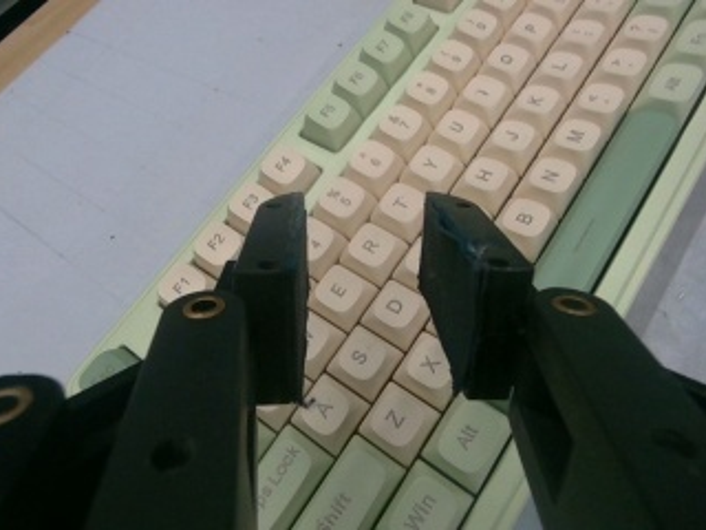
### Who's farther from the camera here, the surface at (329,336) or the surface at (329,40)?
the surface at (329,40)

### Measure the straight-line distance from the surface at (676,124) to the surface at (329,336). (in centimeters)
around 13.9 centimetres

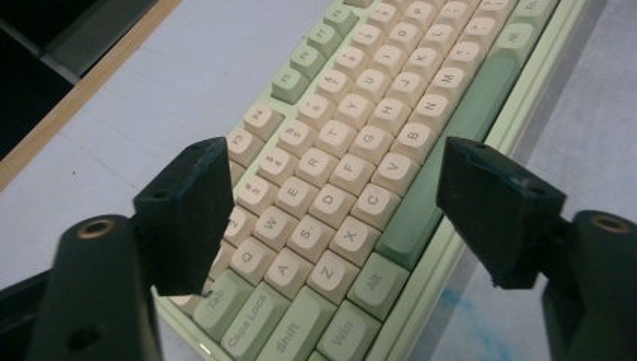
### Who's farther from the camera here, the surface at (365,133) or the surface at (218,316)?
the surface at (365,133)

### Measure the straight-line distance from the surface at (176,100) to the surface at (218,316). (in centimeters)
around 21.1 centimetres

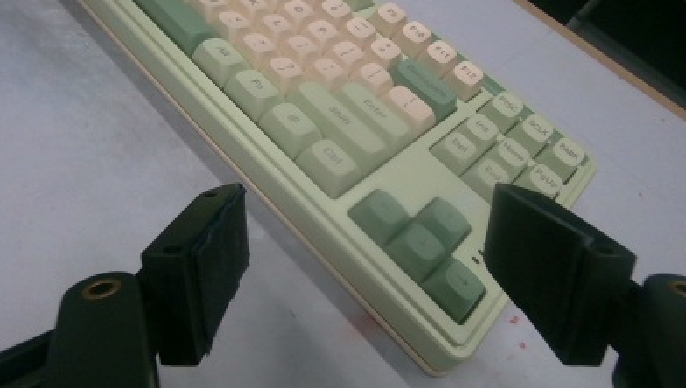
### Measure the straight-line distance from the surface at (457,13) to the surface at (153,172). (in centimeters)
around 30.3 centimetres

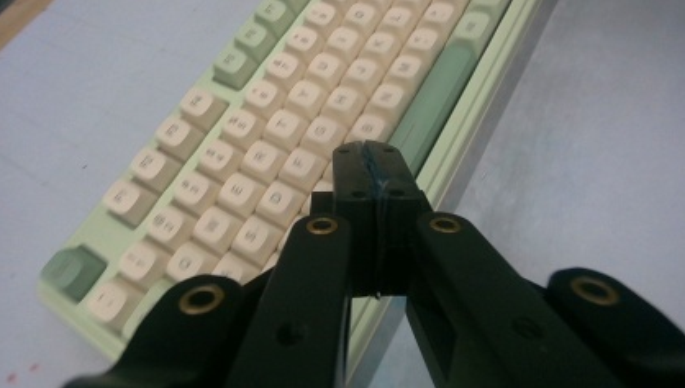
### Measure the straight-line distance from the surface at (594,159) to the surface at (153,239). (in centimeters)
around 20.3 centimetres

